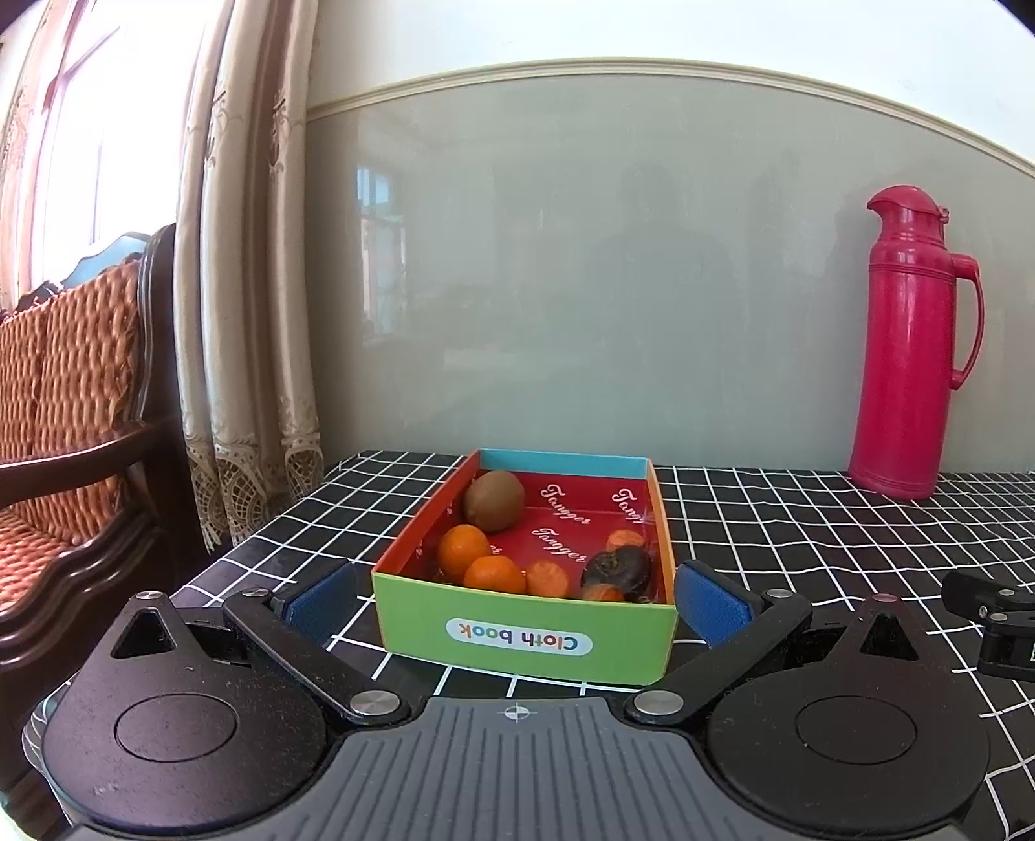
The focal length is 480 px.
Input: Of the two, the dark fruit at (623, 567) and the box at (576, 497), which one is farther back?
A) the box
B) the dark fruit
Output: A
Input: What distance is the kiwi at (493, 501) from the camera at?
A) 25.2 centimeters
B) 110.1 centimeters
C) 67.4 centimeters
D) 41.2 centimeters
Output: D
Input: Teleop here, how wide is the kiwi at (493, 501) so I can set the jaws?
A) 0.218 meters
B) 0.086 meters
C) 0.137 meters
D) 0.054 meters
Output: D
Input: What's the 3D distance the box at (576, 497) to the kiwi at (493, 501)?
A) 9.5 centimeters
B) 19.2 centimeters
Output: A
